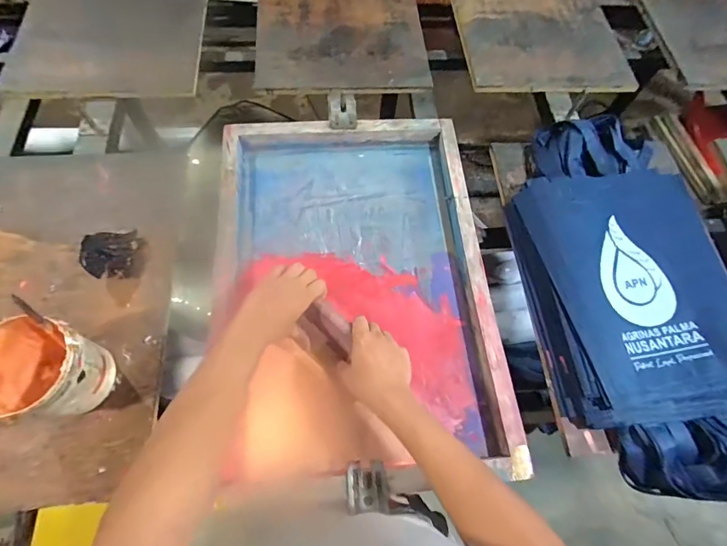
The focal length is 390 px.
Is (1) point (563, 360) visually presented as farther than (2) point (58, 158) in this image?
No

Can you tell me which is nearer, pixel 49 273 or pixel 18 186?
pixel 49 273

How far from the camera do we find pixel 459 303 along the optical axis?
0.659 m

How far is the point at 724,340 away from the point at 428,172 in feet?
1.907

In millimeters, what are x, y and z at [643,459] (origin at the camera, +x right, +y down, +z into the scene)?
(415, 277, 570)

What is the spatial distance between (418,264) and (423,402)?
235 mm

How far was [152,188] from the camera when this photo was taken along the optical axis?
775 millimetres

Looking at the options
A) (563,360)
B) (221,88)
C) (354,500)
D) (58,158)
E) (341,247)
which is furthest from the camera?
(221,88)

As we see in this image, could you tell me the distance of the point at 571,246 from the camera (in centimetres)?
72.2

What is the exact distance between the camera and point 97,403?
1.871 ft

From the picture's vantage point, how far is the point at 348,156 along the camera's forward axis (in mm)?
789

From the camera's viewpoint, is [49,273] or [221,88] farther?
[221,88]

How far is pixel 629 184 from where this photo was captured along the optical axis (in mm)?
759

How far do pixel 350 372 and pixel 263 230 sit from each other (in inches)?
13.25

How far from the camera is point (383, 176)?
0.770m

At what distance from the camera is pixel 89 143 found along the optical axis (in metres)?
0.814

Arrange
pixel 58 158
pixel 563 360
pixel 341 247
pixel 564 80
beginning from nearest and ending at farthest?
pixel 563 360 → pixel 341 247 → pixel 58 158 → pixel 564 80

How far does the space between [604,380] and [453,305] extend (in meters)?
0.249

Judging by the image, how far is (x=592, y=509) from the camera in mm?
1395

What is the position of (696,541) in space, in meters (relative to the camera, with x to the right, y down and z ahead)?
(1.193, 0.961, 1.376)

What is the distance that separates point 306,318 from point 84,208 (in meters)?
0.491

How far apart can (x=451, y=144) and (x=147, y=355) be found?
2.180 feet

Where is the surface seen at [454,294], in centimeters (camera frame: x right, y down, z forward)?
(15.6, 3.8, 66.7)
